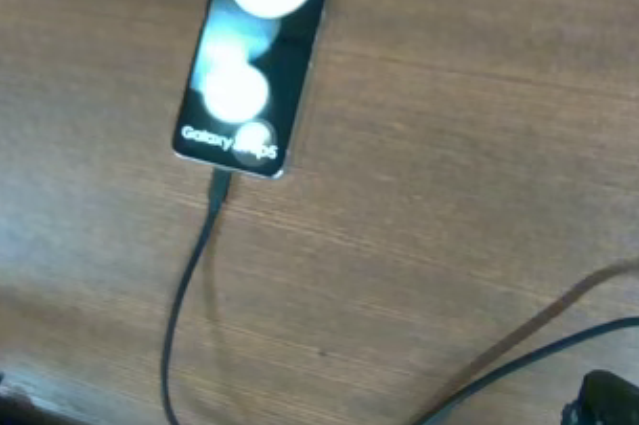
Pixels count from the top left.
The straight-line distance between the gripper tips and the phone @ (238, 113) is twenty-seven centimetres.
